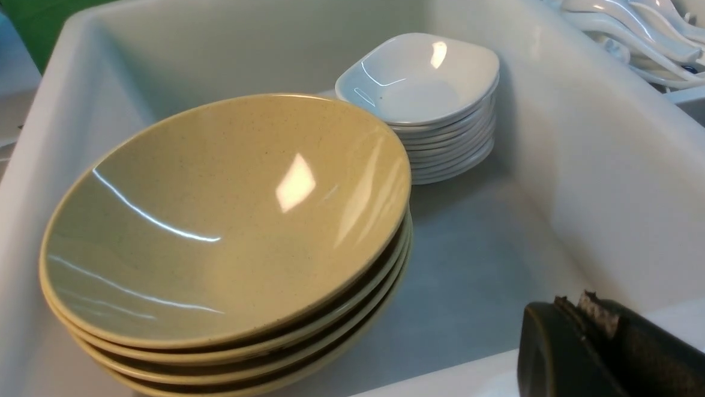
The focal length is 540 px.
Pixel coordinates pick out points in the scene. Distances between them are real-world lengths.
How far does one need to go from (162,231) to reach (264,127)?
10.6 centimetres

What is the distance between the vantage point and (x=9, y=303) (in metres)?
0.286

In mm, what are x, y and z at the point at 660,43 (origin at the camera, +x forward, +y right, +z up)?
(497, 284, 142)

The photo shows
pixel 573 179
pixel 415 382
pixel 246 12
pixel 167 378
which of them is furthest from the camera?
pixel 246 12

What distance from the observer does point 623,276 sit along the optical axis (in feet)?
1.164

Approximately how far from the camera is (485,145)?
1.518 feet

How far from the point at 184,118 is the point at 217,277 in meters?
0.121

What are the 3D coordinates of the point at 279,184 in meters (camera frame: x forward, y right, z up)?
(0.411, -0.055, 0.010)

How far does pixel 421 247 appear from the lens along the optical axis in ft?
1.451

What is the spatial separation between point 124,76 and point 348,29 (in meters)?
0.244

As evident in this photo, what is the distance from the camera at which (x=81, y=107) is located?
0.440 metres

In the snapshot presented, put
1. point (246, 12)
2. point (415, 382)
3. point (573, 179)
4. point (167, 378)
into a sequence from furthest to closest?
point (246, 12), point (573, 179), point (167, 378), point (415, 382)

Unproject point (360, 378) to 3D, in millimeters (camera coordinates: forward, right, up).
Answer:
(364, 5, -121)

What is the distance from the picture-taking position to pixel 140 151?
391mm

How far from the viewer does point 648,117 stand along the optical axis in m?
0.309

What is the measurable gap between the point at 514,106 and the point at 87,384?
0.371 m

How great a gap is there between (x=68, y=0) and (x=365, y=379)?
0.498 metres

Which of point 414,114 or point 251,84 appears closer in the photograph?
point 414,114

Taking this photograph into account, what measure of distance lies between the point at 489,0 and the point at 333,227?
253 mm

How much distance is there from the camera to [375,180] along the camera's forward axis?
358mm

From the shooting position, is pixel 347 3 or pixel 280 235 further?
pixel 347 3

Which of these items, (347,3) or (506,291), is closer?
(506,291)

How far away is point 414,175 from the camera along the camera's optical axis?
0.451 metres
